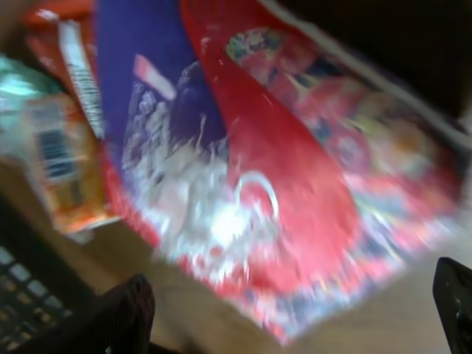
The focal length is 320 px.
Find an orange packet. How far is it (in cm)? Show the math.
Pixel: (61, 142)
Opposite edges: (48, 97), (81, 230)
Apparent size = sqrt((81 - 48)^2 + (230 - 97)^2) = 137 px
Actual size ≈ 7.3 cm
Distance from the camera = focal length * actual size / apparent size = 320 * 7.3 / 137 = 17.1 cm
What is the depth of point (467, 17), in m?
0.09
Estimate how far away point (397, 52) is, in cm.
10.3
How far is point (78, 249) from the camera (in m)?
0.42
